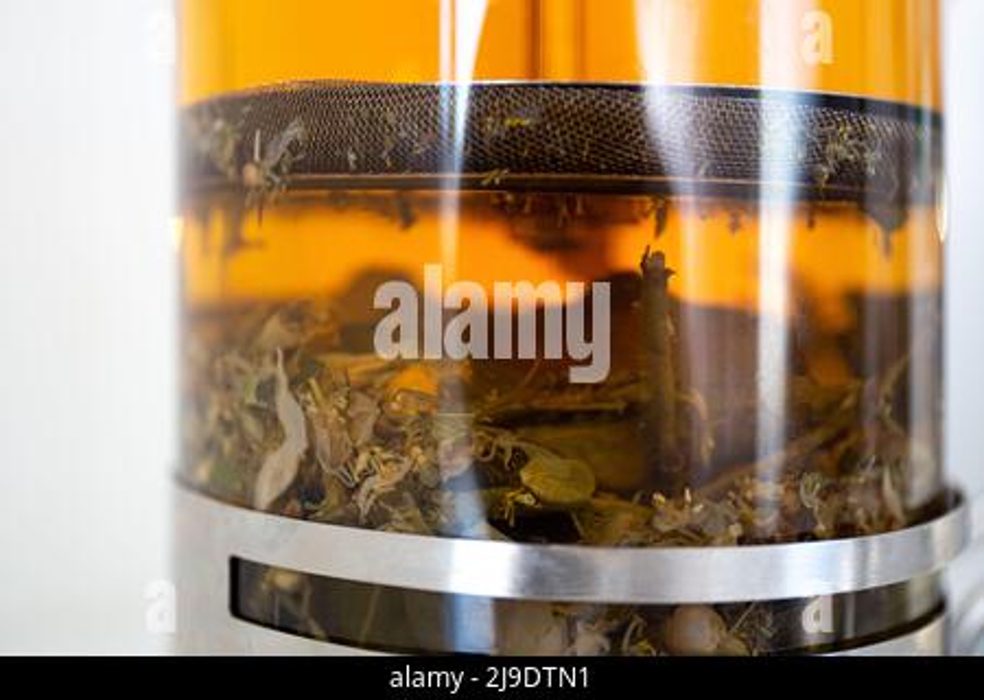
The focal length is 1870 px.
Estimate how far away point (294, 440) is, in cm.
23.6
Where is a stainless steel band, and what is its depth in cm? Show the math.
Pixel: (584, 561)
Endpoints: (191, 534), (939, 567)
Span in the image = √((939 − 191)² + (567 − 534)²) = 749 px
Physical span ≈ 9.1 cm
Depth = focal length × physical span / span in the image = 1870 × 9.1 / 749 = 22.7 cm
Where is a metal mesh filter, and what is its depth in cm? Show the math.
Pixel: (565, 141)
Endpoints: (184, 134), (939, 147)
Span in the image = √((939 − 184)² + (147 − 134)²) = 755 px
Physical span ≈ 9.2 cm
Depth = focal length × physical span / span in the image = 1870 × 9.2 / 755 = 22.8 cm
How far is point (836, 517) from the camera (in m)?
0.23
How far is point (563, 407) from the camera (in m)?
0.22
